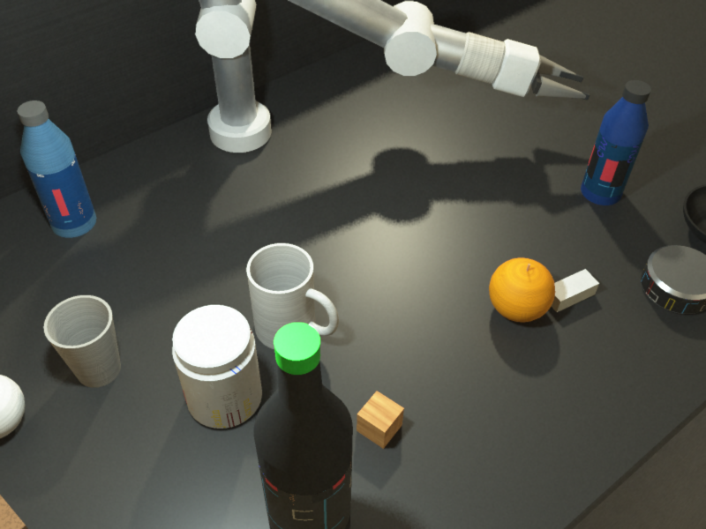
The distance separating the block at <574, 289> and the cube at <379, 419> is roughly 0.29 m.
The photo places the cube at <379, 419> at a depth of 0.76 m.
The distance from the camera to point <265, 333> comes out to 0.84 m.
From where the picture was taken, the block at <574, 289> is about 0.89 m away.
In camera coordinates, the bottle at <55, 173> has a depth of 0.88 m.
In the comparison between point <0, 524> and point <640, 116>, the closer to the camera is point <0, 524>.
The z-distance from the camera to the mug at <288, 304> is 0.79 m.
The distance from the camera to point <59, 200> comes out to 0.91 m.
